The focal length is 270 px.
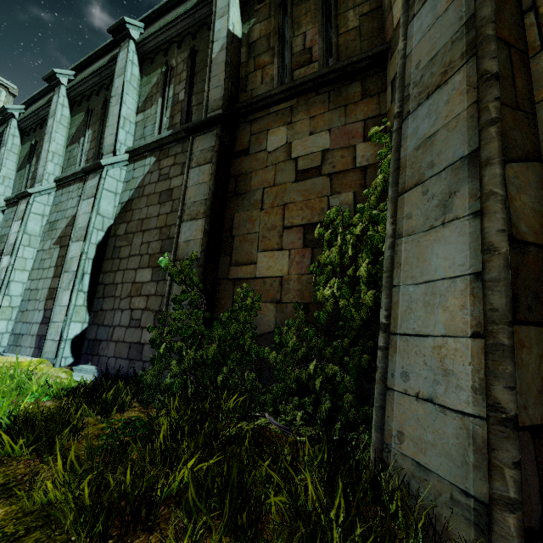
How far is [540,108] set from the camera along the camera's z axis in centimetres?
203

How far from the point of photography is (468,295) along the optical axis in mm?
1616

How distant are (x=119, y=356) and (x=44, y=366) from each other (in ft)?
5.10

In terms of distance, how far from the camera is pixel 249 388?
3.80 metres

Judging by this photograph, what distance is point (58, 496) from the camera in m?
1.63

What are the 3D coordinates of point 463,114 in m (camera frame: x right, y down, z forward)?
(1.36, -1.12, 1.93)

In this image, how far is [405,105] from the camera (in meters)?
2.60

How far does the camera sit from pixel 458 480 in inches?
57.4

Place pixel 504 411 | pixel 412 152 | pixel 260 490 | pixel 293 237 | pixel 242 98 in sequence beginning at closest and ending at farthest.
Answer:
1. pixel 504 411
2. pixel 260 490
3. pixel 412 152
4. pixel 293 237
5. pixel 242 98

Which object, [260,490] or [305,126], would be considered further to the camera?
[305,126]

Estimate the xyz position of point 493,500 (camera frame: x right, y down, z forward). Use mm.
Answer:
(1036, 1068, 1268)

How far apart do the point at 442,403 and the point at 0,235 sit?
1439cm

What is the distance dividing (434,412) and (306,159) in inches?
168

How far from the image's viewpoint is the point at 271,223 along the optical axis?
4.79m

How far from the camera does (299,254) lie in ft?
14.3

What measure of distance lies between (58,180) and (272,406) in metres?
10.2

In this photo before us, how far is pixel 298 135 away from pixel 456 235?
408 cm

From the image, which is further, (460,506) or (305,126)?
(305,126)

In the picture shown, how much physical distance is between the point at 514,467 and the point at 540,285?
1.10m

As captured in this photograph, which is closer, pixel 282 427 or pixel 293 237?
pixel 282 427

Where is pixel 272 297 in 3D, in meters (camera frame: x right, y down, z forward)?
(0.02, 0.42, 4.38)

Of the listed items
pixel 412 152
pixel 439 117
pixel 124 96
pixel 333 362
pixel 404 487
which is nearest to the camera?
pixel 404 487

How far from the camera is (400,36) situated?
287cm
